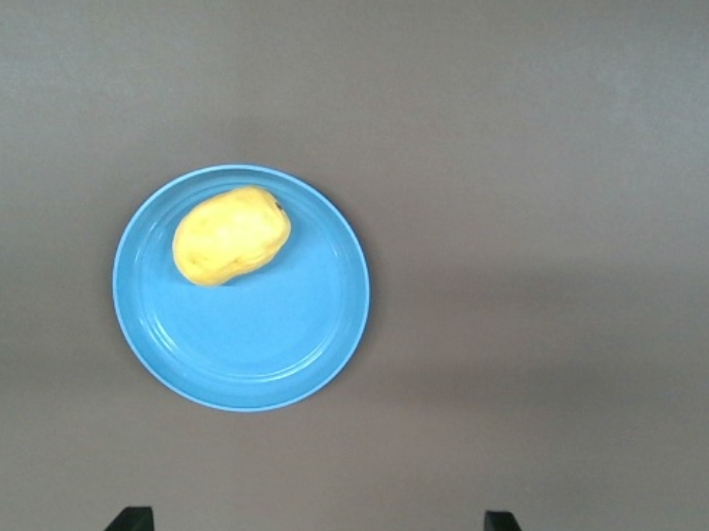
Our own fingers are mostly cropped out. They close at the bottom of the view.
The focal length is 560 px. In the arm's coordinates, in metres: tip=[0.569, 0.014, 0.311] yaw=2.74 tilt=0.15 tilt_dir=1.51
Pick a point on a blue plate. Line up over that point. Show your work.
Blue plate: at (252, 343)
Spot straight below the gripper: (324, 298)
Offset right in the picture: about -0.061 m
Offset up in the picture: about -0.038 m
Picture right, in the arm's axes = (cos(yaw), sin(yaw)) = (cos(2.74), sin(2.74)) = (-0.920, 0.391)
Picture up, in the arm's axes = (-sin(yaw), cos(yaw)) = (-0.391, -0.920)
Move = offset right * picture right + offset up * picture up = -0.061 * (-0.920, 0.391) + (-0.038) * (-0.391, -0.920) = (0.071, 0.011) m
New position = tip + move = (0.569, 0.014) + (0.071, 0.011) = (0.640, 0.025) m
Distance to move = sqrt(0.071^2 + 0.011^2) = 0.072 m
Lined up before the move (within 0.02 m)? 0.072 >= 0.02, so no
